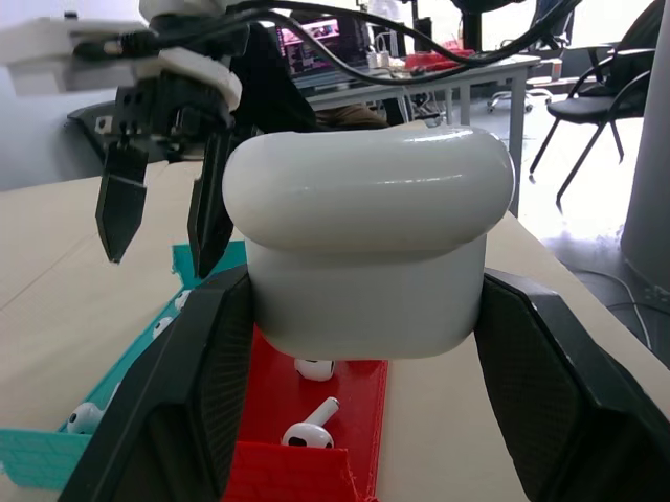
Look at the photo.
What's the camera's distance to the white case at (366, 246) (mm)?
75 millimetres.
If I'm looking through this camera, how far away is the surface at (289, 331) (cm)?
It's about 8.9 centimetres away.
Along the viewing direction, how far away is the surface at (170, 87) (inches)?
Somewhere near 7.5 inches.
